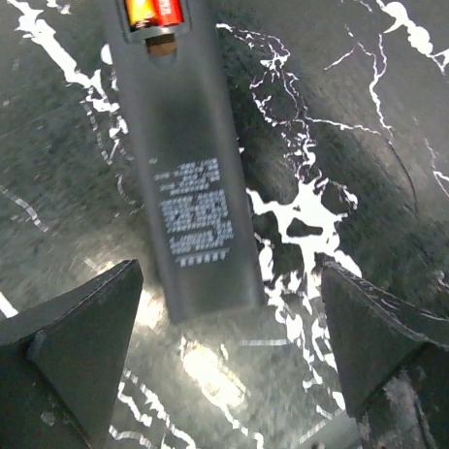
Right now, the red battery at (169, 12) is 10.3 centimeters from the gripper tips.
